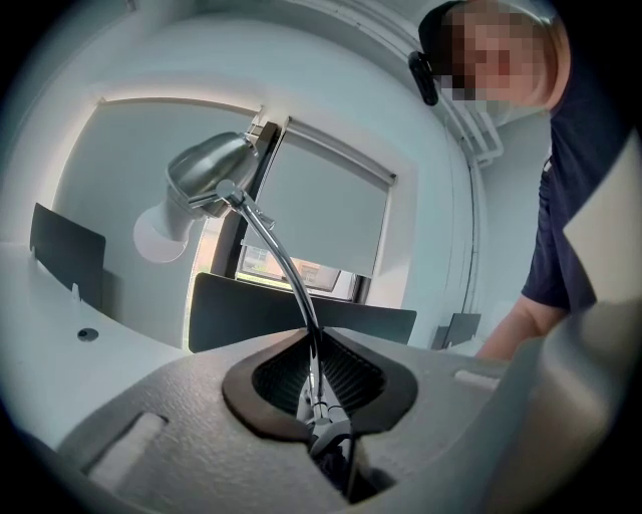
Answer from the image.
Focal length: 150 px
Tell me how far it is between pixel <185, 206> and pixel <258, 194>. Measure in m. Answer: About 0.609 m.
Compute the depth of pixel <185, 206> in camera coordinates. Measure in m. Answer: I'd estimate 0.078 m.
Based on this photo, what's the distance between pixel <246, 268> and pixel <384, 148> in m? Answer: Estimated: 1.058 m.
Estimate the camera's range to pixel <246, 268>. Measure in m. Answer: Depth: 0.891 m.
